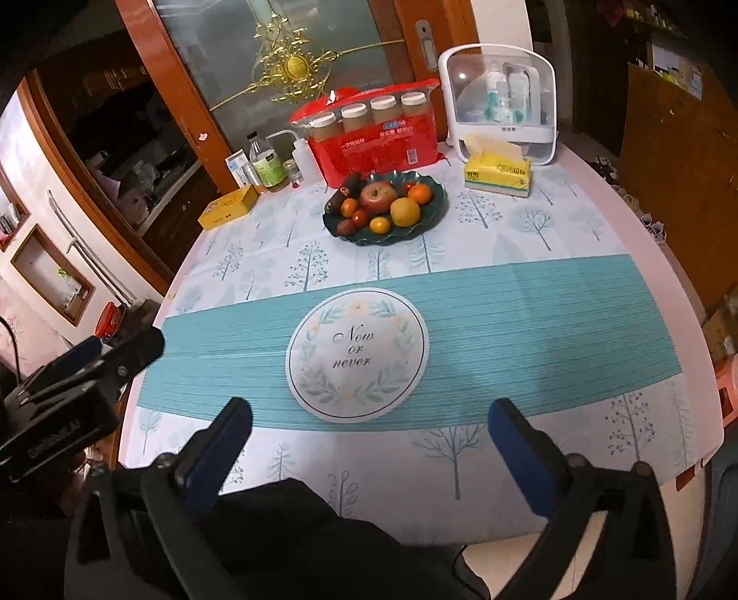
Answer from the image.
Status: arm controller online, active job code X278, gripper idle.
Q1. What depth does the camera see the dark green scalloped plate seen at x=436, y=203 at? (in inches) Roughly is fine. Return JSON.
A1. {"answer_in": 19}

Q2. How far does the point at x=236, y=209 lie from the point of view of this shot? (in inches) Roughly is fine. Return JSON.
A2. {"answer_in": 27}

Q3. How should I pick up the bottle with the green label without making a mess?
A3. Check that its cap is closed, then grip it around the middle and keep it upright as you lift.

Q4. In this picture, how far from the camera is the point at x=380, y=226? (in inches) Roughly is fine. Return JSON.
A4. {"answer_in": 19}

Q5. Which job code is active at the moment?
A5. Job code X278.

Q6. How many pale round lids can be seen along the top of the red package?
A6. There are four pale round lids.

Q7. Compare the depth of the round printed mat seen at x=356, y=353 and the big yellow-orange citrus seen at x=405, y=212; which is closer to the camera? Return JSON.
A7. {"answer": "round printed mat"}

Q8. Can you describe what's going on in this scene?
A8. A table covered with a tree-patterned white and teal cloth stands in a home, with a plate of mixed fruit towards its far side. Behind the fruit are a red package, bottles, tissue packs and a clear-fronted white case. Dark gripper parts frame the near edge of the view, and a wooden door with a gold ornament stands behind the table.

